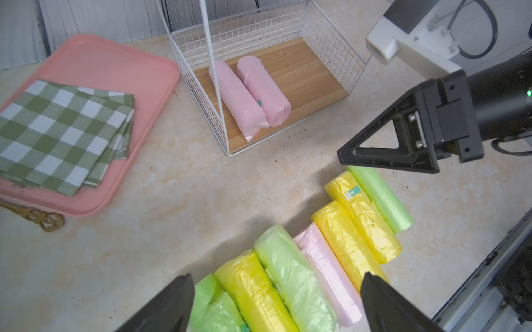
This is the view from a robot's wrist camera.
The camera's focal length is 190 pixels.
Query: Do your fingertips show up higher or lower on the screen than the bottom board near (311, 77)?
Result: lower
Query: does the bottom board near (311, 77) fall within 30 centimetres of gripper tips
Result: no
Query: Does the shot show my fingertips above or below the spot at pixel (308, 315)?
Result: above
